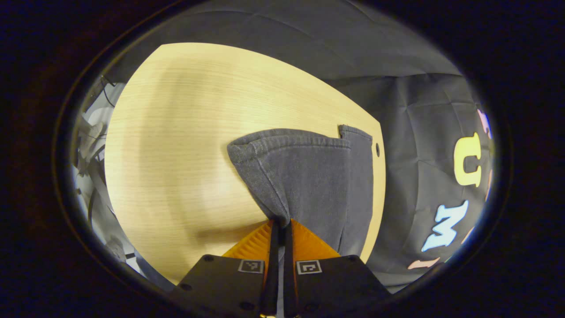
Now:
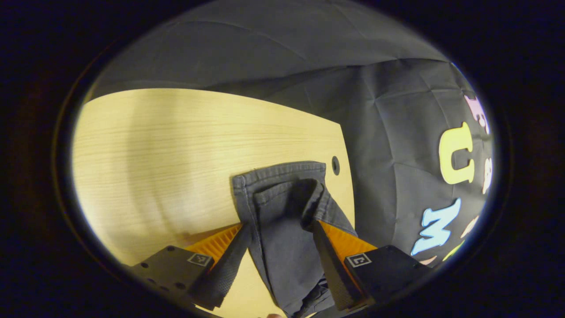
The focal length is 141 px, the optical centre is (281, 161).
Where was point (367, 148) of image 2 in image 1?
[398, 145]
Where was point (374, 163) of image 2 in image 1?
[402, 159]
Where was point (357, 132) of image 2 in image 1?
[391, 132]
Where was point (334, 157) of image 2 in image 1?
[377, 143]
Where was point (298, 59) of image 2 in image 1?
[348, 66]
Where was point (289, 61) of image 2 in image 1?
[340, 67]
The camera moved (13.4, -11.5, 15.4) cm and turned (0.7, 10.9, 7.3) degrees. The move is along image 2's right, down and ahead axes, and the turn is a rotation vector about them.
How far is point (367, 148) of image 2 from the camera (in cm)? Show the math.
Same point in image 1: (398, 145)
Lens distortion: too large to triangulate
Depth ≈ 68.9 cm
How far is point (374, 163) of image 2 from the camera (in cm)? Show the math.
Same point in image 1: (402, 159)
Lens distortion: too large to triangulate
Depth ≈ 66.0 cm
